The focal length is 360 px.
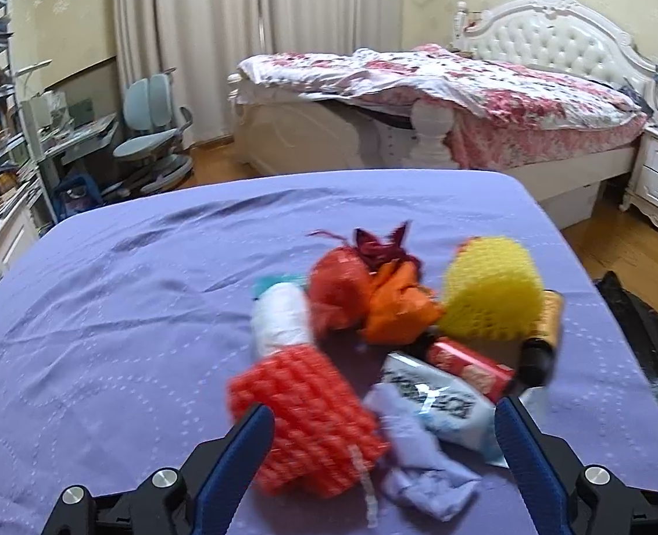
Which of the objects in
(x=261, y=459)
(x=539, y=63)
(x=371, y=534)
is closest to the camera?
(x=261, y=459)

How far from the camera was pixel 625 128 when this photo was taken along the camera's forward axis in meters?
1.145

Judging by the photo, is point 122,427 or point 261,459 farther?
point 122,427

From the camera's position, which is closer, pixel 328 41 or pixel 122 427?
pixel 122 427

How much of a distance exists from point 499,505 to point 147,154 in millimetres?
2369

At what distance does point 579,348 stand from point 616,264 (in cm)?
142.9

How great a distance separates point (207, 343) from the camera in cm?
24.1

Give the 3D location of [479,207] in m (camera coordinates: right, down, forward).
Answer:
(0.156, -0.067, 0.351)

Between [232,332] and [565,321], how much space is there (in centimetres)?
24.1

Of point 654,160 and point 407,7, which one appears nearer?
point 654,160

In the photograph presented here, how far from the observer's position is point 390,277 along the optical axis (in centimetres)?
21.9

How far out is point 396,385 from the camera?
0.580 ft

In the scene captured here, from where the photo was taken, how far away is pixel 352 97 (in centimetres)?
87.4

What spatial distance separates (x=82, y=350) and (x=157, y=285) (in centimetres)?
9.3

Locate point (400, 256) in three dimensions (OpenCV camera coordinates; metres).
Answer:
(0.050, -0.008, 0.246)

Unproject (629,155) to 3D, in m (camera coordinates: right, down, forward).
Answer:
(1.573, -0.686, 1.352)

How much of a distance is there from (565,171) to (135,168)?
2.713m

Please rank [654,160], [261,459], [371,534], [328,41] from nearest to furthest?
[261,459]
[371,534]
[654,160]
[328,41]

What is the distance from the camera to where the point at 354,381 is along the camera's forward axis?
0.202 meters

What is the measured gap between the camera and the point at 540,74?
1.533 m

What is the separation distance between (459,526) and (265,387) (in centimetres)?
11.0

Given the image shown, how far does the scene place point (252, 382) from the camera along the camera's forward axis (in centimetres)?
13.9

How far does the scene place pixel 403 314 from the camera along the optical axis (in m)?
0.186
